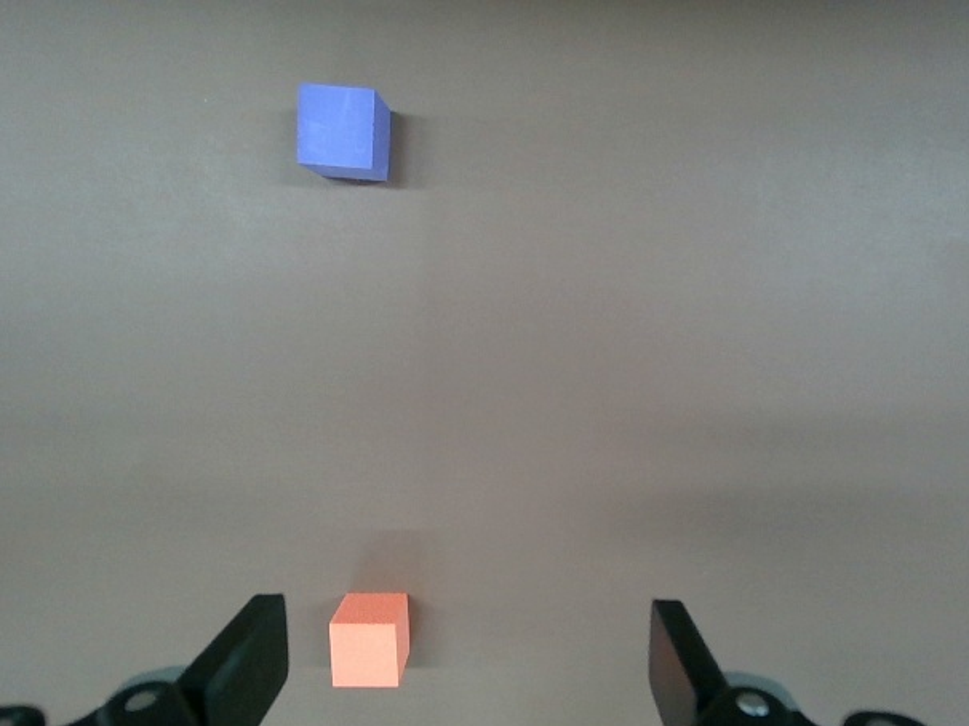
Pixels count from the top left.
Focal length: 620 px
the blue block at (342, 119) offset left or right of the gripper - 12.1 cm left
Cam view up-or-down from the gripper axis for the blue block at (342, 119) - up
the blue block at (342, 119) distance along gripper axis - 34.7 cm
